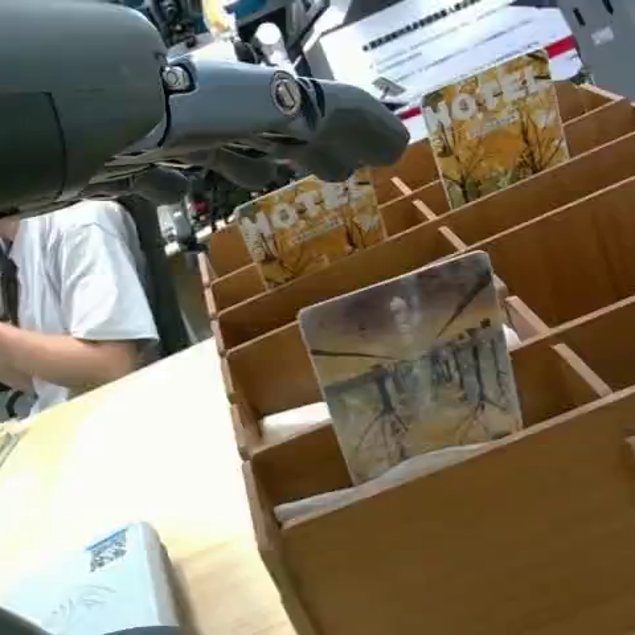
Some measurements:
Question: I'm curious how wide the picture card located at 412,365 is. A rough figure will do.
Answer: 2in

